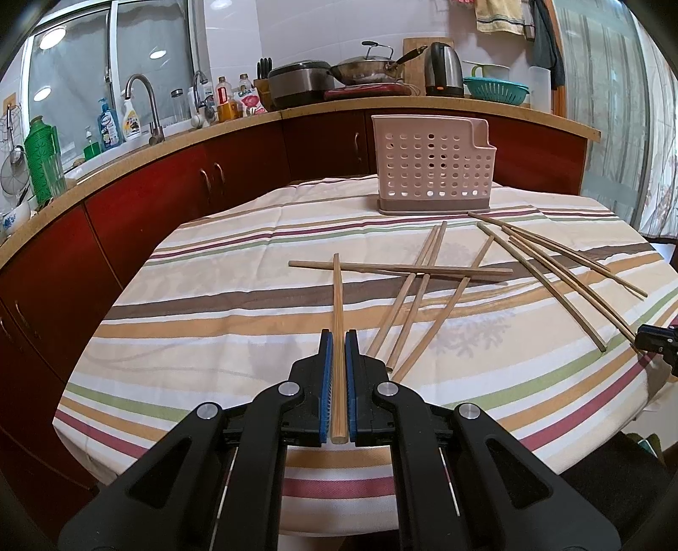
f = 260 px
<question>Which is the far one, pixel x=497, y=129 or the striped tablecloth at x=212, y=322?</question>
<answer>Pixel x=497, y=129</answer>
